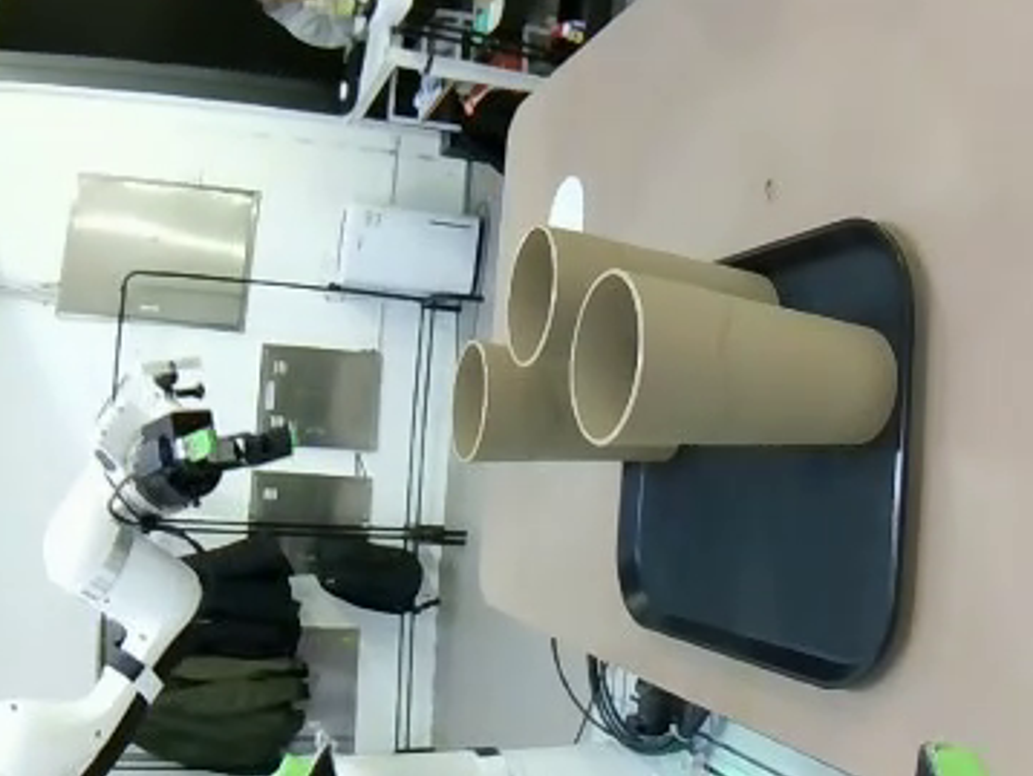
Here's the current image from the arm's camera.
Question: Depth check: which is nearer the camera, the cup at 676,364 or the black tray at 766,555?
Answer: cup

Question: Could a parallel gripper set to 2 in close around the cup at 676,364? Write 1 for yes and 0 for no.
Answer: 0

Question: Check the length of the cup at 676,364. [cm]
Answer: 17.0

